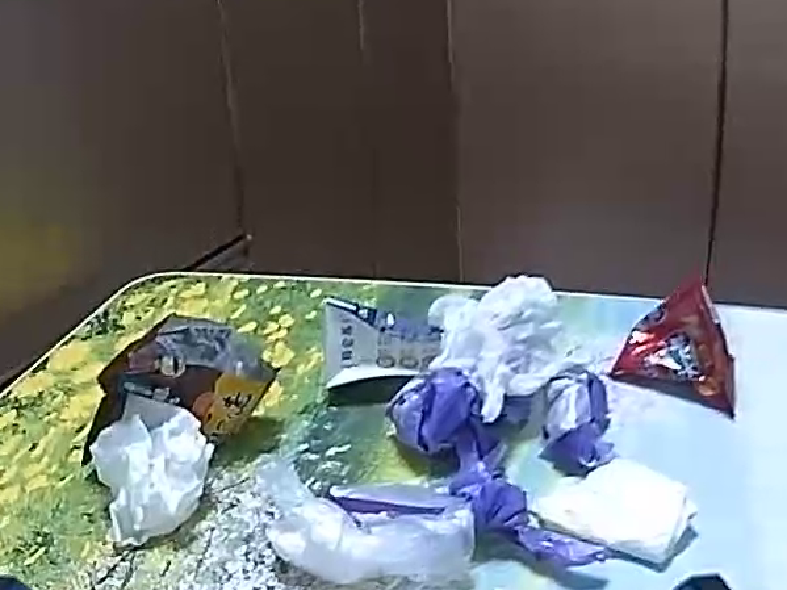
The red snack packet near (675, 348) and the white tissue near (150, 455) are 314mm apart.
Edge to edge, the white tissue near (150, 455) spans 56mm.
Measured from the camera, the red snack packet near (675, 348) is 470mm away.
